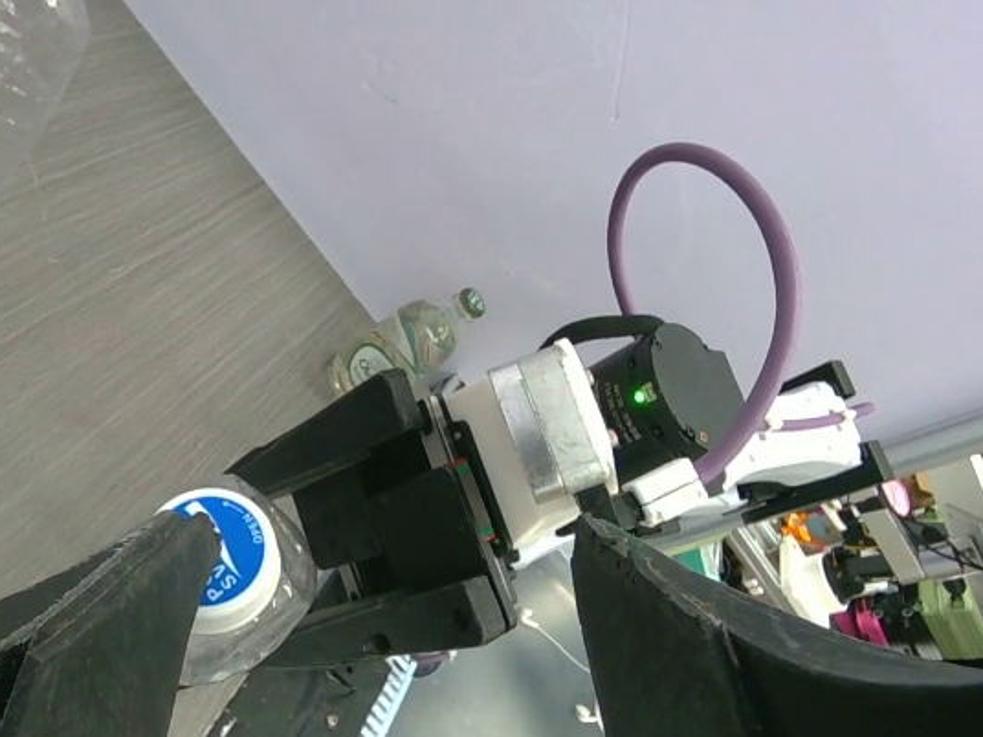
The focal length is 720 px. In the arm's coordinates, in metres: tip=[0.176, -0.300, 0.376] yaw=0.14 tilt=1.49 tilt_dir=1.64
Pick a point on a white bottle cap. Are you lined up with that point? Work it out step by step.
White bottle cap: at (239, 591)
Where the gripper would land if it went straight down: (292, 578)
Gap right in the picture ≈ -0.017 m
Gap up in the picture ≈ -0.010 m
Picture right, in the arm's axes = (cos(yaw), sin(yaw)) = (cos(0.14), sin(0.14)) = (0.990, 0.140)
Picture up, in the arm's axes = (-sin(yaw), cos(yaw)) = (-0.140, 0.990)
Move = gap right * picture right + gap up * picture up = -0.017 * (0.990, 0.140) + (-0.010) * (-0.140, 0.990) = (-0.015, -0.012) m
Goal = tip + move = (0.176, -0.300) + (-0.015, -0.012) = (0.161, -0.312) m
Length of the move = sqrt((-0.015)^2 + (-0.012)^2) = 0.019 m
Lined up (within 0.02 m)? 0.019 < 0.02, so yes
